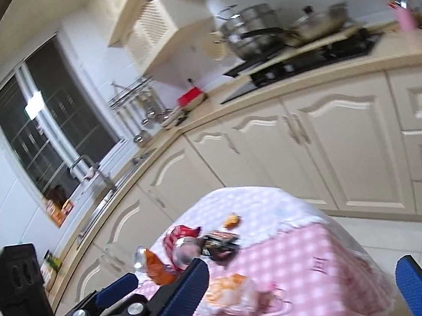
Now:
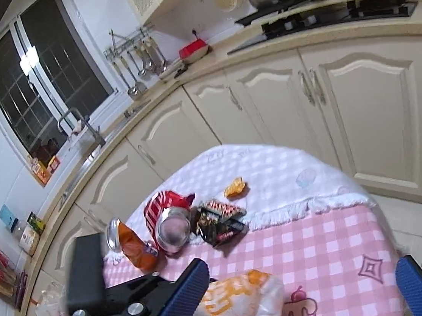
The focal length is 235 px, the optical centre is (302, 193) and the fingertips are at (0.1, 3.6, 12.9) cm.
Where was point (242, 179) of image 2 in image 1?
[235, 213]
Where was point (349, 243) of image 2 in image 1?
[306, 250]
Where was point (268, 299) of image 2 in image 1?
[246, 293]
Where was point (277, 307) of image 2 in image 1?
[253, 297]
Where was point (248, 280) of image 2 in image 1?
[232, 280]
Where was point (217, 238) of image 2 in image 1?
[219, 256]
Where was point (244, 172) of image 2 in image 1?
[238, 209]
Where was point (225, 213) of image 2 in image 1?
[224, 238]
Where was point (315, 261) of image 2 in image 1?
[283, 264]
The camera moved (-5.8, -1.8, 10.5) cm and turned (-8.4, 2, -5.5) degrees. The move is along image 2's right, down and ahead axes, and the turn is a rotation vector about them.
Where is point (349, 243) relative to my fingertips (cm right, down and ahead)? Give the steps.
In image 1: (306, 250)
Lens distortion: small
With the camera's turn undone = (306, 250) rotated by (8.4, -2, 5.5) degrees = (294, 214)
Parallax in x = 294 − 349 = -55 px
Pixels from centre = 294 − 302 = -8 px
Depth = (focal length × move right − pixels from centre × move ahead) / parallax = (235 × (-5.8) − (-8) × 10.5) / (-55) = (-1363 − (-84)) / (-55) = -1279 / (-55) = 23.3 cm
Right of the camera ≈ 4.8 cm
Down from the camera ≈ 5.2 cm
Offset = (right, down, depth) − fingertips = (4.8, 5.2, 23.3) − (0.1, 3.6, 12.9) = (4.7, 1.6, 10.4) cm
Is that point where the fingertips would close? no
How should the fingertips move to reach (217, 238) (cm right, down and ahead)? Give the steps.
In image 1: (219, 256)
Lens distortion: too large to triangulate
Estimated depth ≈ 26.9 cm
Right of the camera ≈ -10.4 cm
Down from the camera ≈ 5.5 cm
Offset = (right, down, depth) − fingertips = (-10.4, 5.5, 26.9) − (0.1, 3.6, 12.9) = (-10.5, 1.9, 14.0) cm
Is that point where the fingertips would close? no
